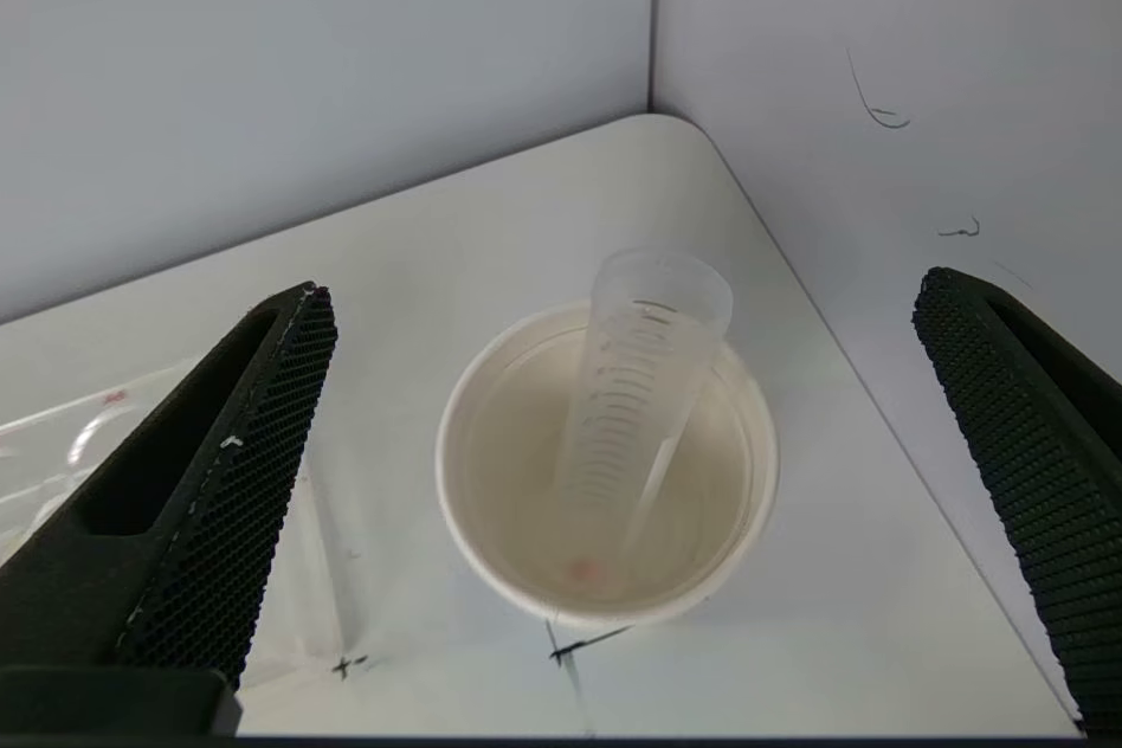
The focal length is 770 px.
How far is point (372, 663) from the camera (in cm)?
24.2
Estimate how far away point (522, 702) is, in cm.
23.4
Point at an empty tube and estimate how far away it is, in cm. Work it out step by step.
Pixel: (636, 392)
Opposite edges: (571, 402), (681, 433)
Apparent size = sqrt((681 - 571)^2 + (433 - 402)^2) = 114 px
Actual size: about 2.7 cm
Distance = focal length * actual size / apparent size = 770 * 2.7 / 114 = 18.2 cm
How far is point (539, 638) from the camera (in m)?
0.243
